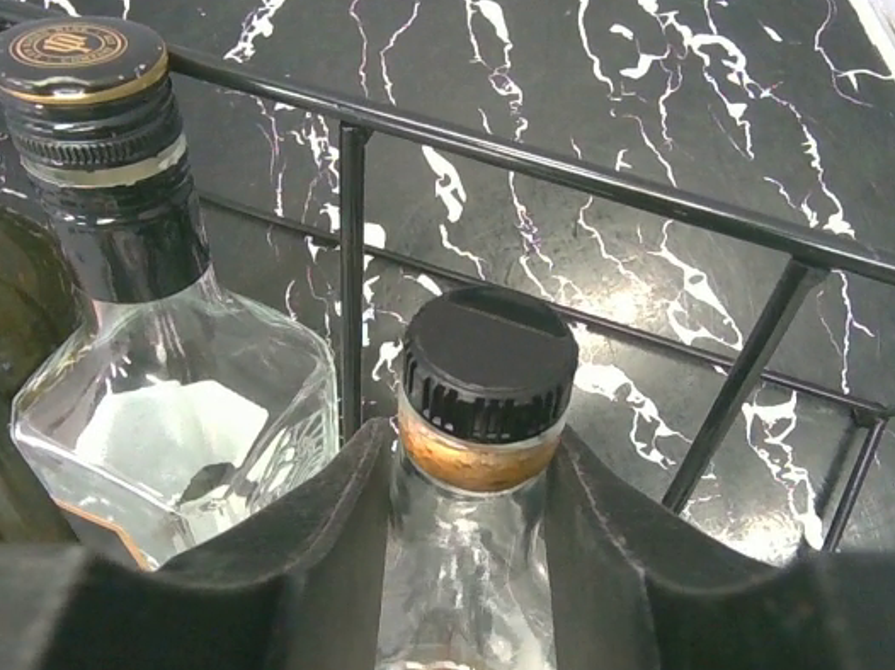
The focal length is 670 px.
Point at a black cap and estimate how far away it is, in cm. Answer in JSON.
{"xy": [489, 354], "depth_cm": 10.7}
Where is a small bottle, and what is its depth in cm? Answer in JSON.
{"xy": [182, 408], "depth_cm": 15.4}
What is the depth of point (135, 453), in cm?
15.5
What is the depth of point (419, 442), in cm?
11.3
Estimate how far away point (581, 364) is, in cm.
31.5
